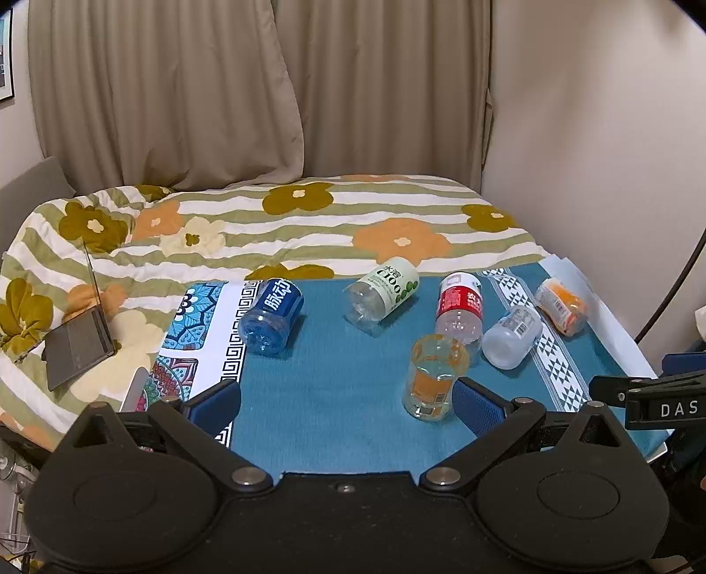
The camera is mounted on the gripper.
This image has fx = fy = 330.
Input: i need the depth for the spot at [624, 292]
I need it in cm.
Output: The camera is 72.3cm from the spot at [624, 292].
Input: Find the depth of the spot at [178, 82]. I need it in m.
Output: It's 1.044m away.
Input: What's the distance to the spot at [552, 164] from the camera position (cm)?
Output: Roughly 95.2cm from the viewpoint.
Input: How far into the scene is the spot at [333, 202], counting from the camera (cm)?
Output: Looks like 113.3cm.
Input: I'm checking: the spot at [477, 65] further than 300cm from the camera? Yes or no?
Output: No
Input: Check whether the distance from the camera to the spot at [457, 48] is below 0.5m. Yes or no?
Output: No
